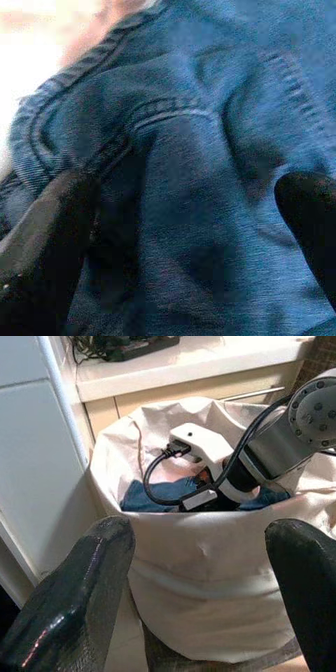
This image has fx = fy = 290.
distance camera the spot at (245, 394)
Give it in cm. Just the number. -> 68.4
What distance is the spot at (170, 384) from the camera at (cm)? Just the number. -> 62.4
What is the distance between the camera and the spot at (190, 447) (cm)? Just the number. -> 33.6
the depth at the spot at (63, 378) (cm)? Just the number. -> 36.1
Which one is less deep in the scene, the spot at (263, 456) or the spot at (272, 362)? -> spot at (263, 456)
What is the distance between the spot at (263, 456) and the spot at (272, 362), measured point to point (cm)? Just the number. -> 48.7
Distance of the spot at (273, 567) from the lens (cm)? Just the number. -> 9.9
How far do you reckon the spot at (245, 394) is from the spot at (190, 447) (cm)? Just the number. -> 43.3
